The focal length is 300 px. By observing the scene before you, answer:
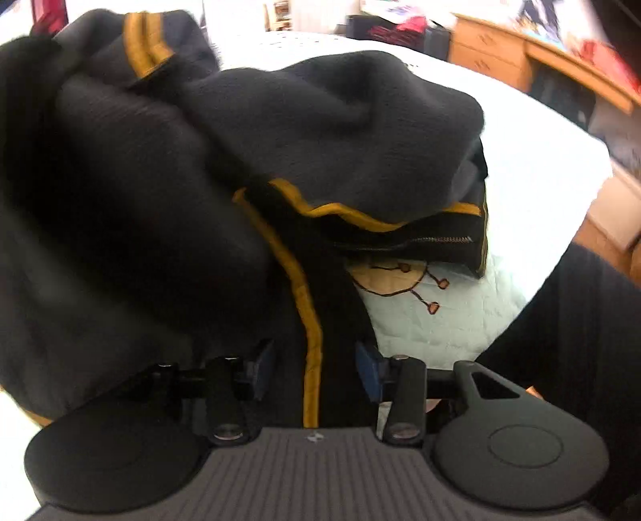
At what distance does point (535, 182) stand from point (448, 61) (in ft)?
4.518

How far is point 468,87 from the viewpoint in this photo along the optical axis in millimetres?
556

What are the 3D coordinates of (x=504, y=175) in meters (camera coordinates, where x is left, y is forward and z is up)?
(-0.227, 0.291, 0.114)

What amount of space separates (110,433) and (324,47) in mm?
1124

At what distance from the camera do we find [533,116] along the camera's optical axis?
0.477m

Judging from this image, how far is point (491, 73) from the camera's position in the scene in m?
1.011

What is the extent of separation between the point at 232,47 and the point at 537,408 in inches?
56.55

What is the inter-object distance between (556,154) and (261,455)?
1.888 ft

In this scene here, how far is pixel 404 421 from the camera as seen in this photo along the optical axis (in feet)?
0.204

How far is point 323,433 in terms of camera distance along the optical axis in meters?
0.061

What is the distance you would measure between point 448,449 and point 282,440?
1.45 inches

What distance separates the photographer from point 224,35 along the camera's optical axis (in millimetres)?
1741

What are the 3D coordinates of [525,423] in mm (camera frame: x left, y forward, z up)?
(-50, 51, -36)

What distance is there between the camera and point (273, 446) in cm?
5.7

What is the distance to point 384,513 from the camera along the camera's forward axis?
0.039 m

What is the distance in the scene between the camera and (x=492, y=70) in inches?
39.19

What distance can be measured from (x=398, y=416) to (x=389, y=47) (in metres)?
1.177

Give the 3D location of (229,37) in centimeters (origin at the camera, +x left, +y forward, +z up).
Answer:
(69.6, 176.6, 188.5)
